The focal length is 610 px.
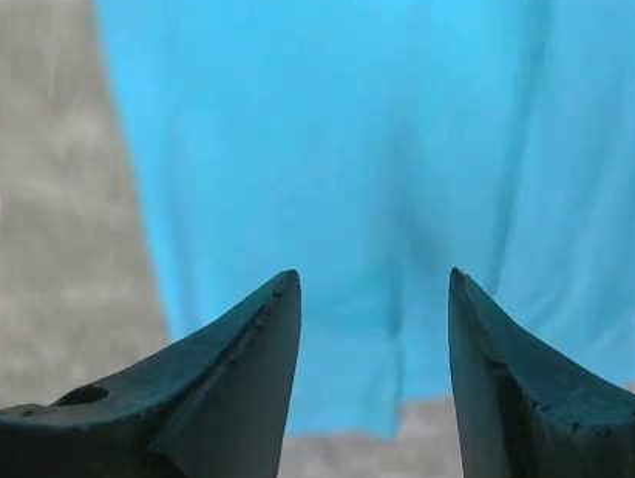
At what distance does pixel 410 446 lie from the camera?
337mm

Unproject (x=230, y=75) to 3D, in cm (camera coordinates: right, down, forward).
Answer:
(-3.0, -5.7, 21.5)

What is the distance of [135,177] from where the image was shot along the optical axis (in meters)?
0.240

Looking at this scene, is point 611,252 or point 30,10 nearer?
point 30,10

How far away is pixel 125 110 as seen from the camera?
0.734 feet

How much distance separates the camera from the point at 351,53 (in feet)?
0.692

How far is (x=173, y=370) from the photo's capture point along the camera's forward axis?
0.090m

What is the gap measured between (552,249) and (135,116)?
18.2 centimetres

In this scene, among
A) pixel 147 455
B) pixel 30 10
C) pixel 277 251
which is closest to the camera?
pixel 147 455

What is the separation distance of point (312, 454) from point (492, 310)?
24.7 cm

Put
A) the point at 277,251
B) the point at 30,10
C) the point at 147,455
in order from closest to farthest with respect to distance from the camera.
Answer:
the point at 147,455, the point at 30,10, the point at 277,251

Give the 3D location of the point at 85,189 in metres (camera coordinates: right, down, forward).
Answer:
(-0.087, -0.019, 0.242)

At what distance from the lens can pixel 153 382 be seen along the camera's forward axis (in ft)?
0.280

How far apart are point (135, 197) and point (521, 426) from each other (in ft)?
0.675

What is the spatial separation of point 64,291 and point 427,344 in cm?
16.3

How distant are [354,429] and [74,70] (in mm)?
217

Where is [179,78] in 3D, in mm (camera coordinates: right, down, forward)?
(-47, -56, 216)

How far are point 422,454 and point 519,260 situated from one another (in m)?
0.137

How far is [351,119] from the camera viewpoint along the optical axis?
227mm

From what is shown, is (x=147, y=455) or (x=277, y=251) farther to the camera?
(x=277, y=251)

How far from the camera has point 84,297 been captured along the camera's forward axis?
27.1 centimetres

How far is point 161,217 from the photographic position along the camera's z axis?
0.248 meters

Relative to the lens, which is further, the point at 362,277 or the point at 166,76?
the point at 362,277
